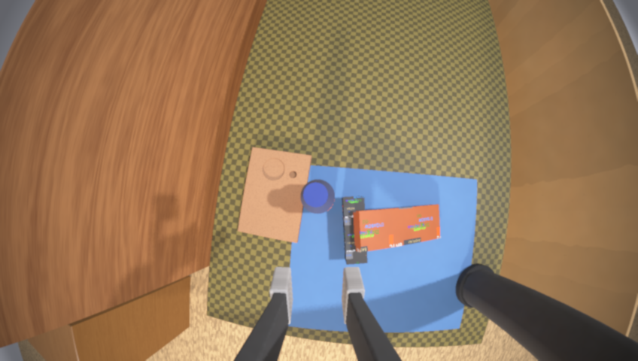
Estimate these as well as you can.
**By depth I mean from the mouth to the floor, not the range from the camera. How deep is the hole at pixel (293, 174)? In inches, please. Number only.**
0.3

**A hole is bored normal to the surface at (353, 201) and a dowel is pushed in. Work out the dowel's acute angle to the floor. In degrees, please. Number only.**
90

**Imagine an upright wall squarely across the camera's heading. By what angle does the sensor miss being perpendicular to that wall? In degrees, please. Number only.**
7

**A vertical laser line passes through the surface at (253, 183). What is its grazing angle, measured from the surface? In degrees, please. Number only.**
90

